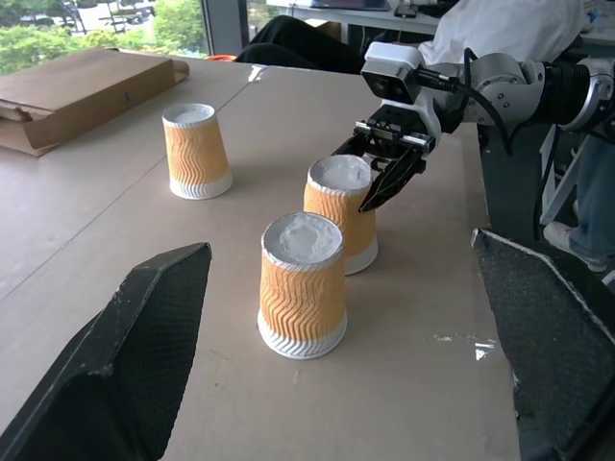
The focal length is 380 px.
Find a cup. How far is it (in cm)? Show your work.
Pixel: (199, 172)
Endpoints: (192, 104), (203, 198)
Size in the image = sqrt((203 - 192)^2 + (198 - 104)^2) = 95 px
Real size ≈ 10.2 cm
Distance from the camera = focal length * real size / size in the image = 380 * 10.2 / 95 = 40.8 cm
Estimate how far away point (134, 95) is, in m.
0.608
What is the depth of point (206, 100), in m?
0.641
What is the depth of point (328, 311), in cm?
26.6
